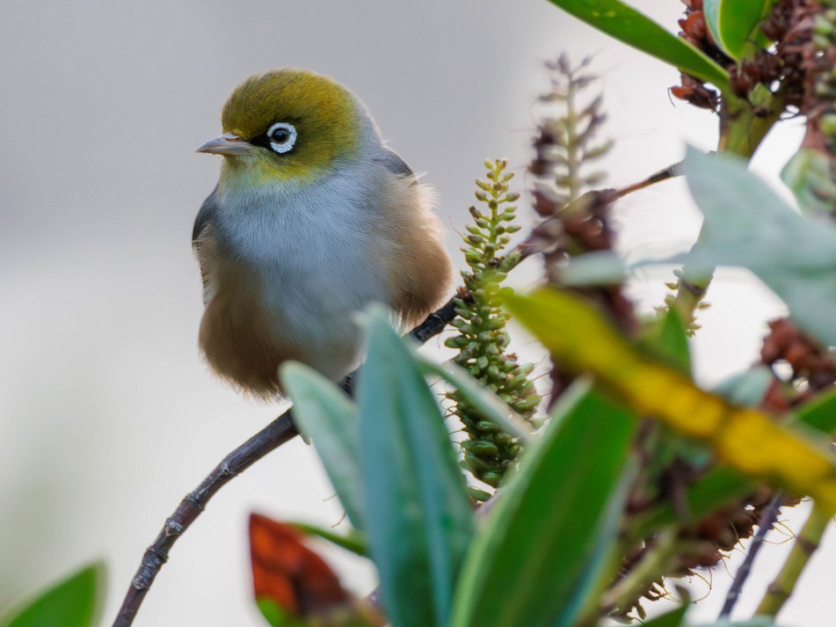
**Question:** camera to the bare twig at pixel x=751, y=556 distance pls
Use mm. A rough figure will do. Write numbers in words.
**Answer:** Three hundred sixty-one millimetres.

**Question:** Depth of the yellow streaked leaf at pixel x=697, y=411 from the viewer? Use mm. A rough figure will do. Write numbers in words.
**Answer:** Three hundred one millimetres.

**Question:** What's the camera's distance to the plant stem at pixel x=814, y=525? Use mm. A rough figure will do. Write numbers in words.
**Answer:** Three hundred forty-nine millimetres.

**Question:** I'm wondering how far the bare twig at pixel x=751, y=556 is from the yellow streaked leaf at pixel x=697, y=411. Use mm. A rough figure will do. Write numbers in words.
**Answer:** Seventy-two millimetres.

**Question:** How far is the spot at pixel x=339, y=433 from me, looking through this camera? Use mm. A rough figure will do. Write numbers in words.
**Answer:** Three hundred thirty-seven millimetres.

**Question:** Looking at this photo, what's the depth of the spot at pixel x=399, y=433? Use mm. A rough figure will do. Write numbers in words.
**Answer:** Three hundred twenty millimetres.

